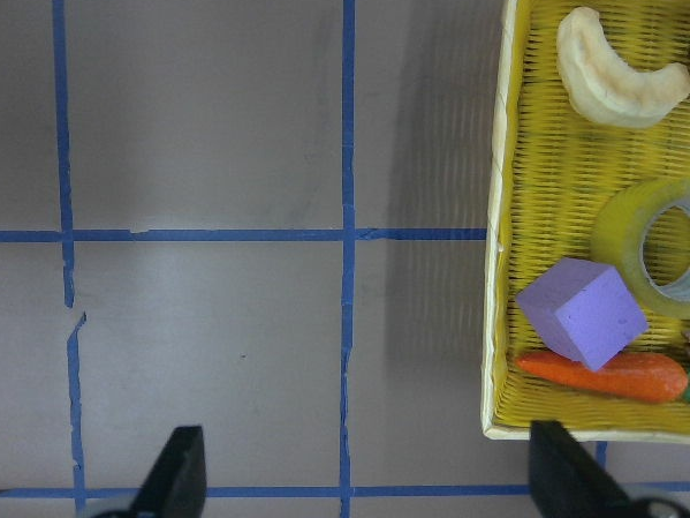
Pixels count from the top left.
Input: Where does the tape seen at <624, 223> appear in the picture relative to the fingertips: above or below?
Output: above
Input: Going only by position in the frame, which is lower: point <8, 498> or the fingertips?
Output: point <8, 498>
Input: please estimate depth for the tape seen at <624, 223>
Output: roughly 42.3 cm
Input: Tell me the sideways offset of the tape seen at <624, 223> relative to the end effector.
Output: 22.4 cm to the right
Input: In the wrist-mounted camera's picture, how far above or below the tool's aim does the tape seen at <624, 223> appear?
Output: 4.6 cm up
